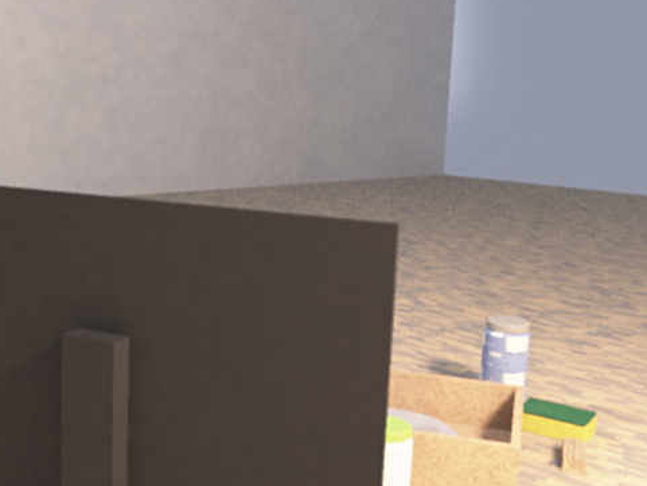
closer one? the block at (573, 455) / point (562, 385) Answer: the block at (573, 455)
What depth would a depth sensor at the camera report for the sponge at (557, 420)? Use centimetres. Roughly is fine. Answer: 133 centimetres
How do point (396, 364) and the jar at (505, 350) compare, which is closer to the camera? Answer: the jar at (505, 350)
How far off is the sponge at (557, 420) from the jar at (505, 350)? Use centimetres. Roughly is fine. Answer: 15 centimetres
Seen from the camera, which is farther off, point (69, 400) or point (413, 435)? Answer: point (413, 435)
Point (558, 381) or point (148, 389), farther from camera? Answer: point (558, 381)
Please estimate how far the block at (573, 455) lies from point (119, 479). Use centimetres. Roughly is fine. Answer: 70 centimetres
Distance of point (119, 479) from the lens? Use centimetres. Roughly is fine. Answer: 78 centimetres
